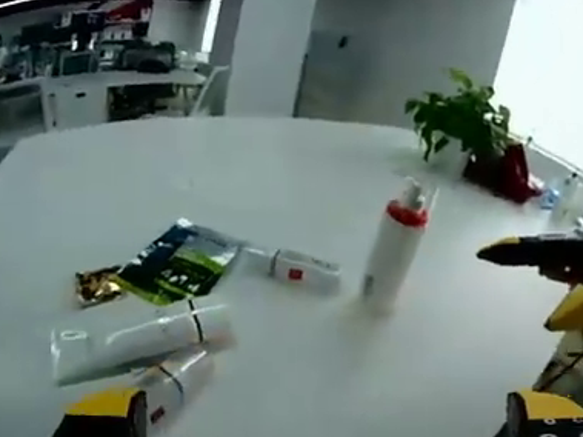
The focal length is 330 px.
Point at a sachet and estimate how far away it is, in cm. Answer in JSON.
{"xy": [173, 260], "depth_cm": 37.4}
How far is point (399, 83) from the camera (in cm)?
270.9
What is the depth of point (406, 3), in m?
2.375
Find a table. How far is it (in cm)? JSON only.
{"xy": [339, 390], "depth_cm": 28.2}
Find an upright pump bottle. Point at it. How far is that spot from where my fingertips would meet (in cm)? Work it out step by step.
Where the fingertips would meet: at (321, 374), depth ≈ 12.4 cm
Upright pump bottle: at (394, 246), depth ≈ 33.6 cm
Ahead = object depth - fingertip depth = 33.6 - 12.4 = 21.2 cm
Right of the fingertips ≈ 7.2 cm
Down from the fingertips ≈ -5.2 cm
Total distance = sqrt(ahead^2 + right^2 + down^2) = sqrt(21.2^2 + 7.2^2 + (-5.2)^2) = 23.0 cm
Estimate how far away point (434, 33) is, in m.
2.293
